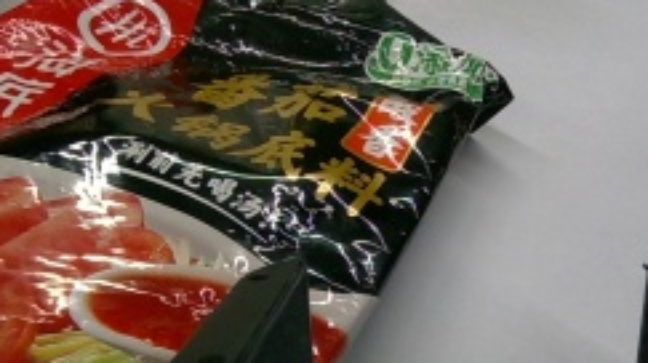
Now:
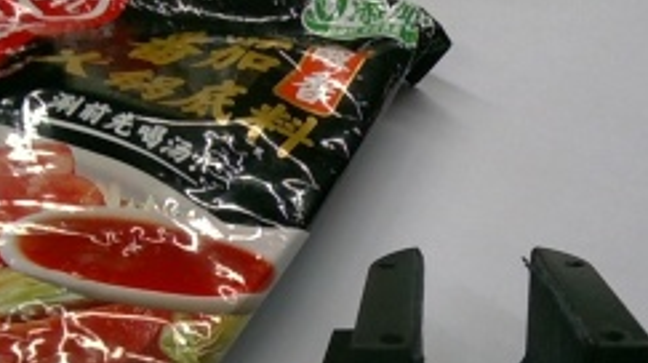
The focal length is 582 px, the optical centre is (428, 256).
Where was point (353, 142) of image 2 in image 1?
[422, 201]
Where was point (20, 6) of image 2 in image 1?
[82, 41]
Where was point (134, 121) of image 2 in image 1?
[204, 172]
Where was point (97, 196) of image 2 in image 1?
[166, 252]
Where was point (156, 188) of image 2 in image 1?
[225, 245]
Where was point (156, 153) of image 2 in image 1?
[225, 208]
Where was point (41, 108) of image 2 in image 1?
[111, 155]
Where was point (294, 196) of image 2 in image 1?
[365, 259]
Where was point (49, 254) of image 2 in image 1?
[119, 317]
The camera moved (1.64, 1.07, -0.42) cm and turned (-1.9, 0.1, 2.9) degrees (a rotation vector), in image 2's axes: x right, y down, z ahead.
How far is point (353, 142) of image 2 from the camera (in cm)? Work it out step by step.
Same point in image 1: (422, 201)
Lens distortion: small
Without the rotation = (422, 201) rotated by (1.9, -0.1, -2.9) degrees = (418, 182)
Shift in x = 418 - 353 = 65 px
Pixels from centre = 418 - 428 = -10 px
Depth = (focal length × move right - pixels from centre × move ahead) / shift = (582 × 1.64 - (-10) × (-0.42)) / 65 = (954.48 - 4.2) / 65 = 950.28 / 65 = 14.6 cm
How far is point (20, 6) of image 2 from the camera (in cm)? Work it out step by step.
Same point in image 1: (82, 41)
Lens distortion: small
Without the rotation = (82, 41) rotated by (1.9, -0.1, -2.9) degrees = (65, 37)
Shift in x = 65 - 20 = 45 px
Pixels from centre = 65 - 428 = -363 px
Depth = (focal length × move right - pixels from centre × move ahead) / shift = (582 × 1.64 - (-363) × (-0.42)) / 45 = (954.48 - 152.46) / 45 = 802.02 / 45 = 17.8 cm
